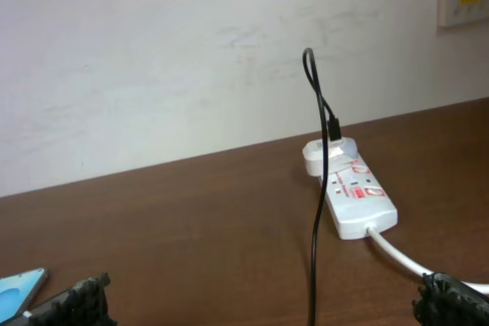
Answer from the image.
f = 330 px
### How far would the fingers have to move in a straight line to touch the phone at <9, 295>?
roughly 42 cm

